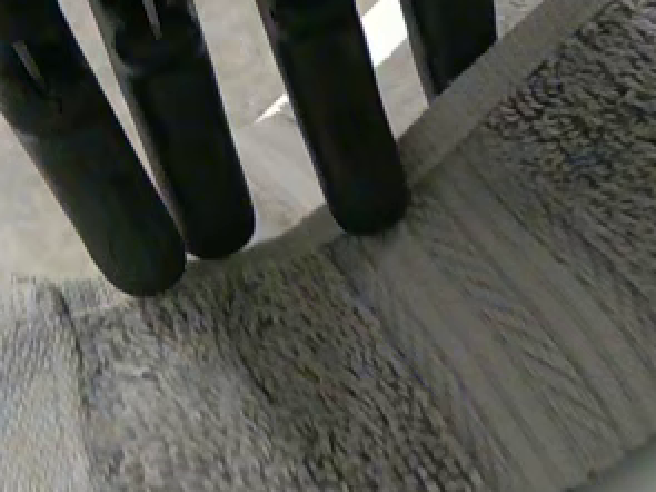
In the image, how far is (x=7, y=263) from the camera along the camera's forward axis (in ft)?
2.147

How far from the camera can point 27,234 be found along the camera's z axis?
65.3 cm

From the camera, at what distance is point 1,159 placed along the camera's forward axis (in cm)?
63.8

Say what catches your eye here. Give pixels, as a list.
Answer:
- paler flat-woven band (497,346)

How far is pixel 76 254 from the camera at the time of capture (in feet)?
2.179
